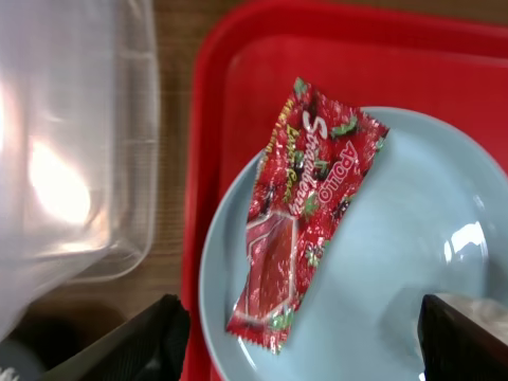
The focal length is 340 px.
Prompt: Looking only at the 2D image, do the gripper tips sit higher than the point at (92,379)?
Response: yes

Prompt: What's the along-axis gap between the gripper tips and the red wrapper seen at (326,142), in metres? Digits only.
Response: 0.095

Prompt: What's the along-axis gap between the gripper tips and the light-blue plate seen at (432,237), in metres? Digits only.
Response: 0.100

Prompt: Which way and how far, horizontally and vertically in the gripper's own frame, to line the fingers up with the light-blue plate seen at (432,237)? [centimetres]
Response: right: 7.6, down: 4.2

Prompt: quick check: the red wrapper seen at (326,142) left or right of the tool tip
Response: right

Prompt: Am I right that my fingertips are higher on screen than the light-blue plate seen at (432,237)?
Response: no

